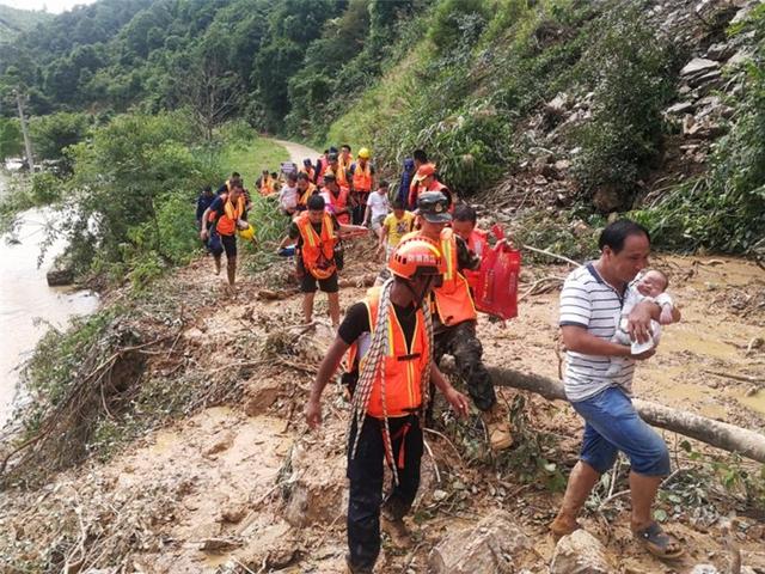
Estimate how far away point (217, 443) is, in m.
5.215
